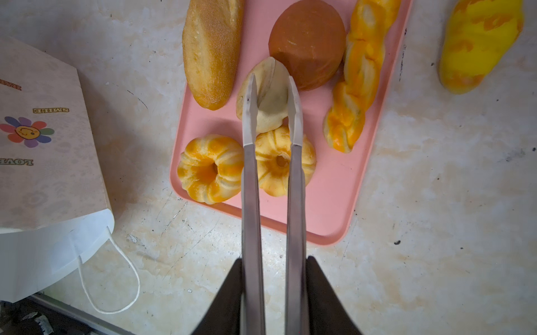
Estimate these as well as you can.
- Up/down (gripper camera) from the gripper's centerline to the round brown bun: up
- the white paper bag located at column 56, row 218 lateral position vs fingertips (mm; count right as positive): -219
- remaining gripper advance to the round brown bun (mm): 181
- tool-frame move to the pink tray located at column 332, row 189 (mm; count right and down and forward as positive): [85, 56, 151]
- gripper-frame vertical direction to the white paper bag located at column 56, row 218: down
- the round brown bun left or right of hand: right
